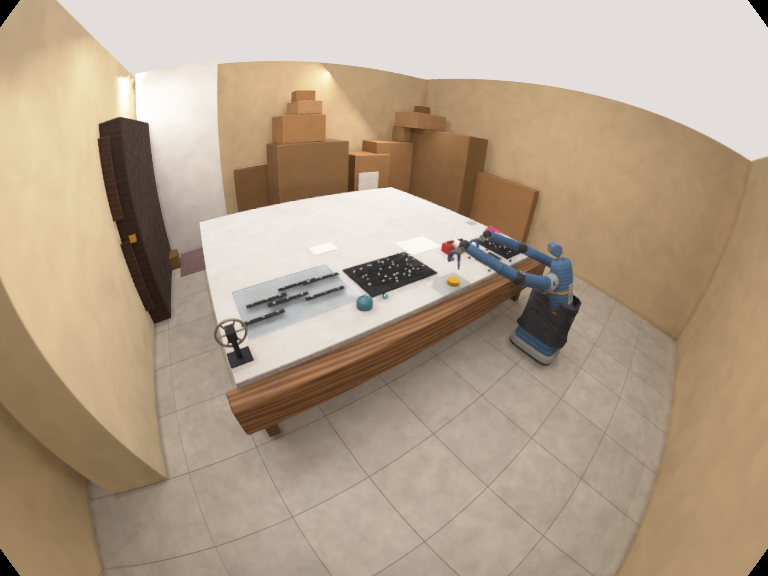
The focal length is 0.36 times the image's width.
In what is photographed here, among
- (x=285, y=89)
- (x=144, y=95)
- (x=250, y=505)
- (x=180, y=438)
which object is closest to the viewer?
(x=250, y=505)

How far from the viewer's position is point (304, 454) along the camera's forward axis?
1.702 meters

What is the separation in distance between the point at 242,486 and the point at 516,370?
2.580 metres

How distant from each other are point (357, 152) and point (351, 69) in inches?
71.96

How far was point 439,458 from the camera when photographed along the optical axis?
5.728 ft

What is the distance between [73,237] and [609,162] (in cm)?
623.0

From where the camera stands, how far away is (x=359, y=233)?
3063mm

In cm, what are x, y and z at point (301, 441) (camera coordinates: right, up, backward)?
(-60.8, -113.1, -178.7)

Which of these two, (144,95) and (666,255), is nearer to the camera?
(144,95)

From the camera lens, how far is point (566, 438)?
1801 millimetres

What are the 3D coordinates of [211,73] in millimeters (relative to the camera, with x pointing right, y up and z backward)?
(-2654, 3300, -2816)

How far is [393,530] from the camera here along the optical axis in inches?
50.73

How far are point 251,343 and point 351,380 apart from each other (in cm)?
67.4

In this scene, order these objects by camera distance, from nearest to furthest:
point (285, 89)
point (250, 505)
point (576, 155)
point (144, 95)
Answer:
point (250, 505)
point (144, 95)
point (576, 155)
point (285, 89)

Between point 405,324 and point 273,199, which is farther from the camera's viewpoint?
point 273,199

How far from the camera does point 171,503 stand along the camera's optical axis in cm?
112.5

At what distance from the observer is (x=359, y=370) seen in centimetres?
169.9

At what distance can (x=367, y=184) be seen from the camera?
5.323 meters

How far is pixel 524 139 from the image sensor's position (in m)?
4.225

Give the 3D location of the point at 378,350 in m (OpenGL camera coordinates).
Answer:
(-0.034, -0.390, -1.716)

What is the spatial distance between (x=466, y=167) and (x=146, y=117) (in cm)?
560.7

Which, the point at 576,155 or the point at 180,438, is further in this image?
the point at 576,155

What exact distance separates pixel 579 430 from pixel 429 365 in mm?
1586
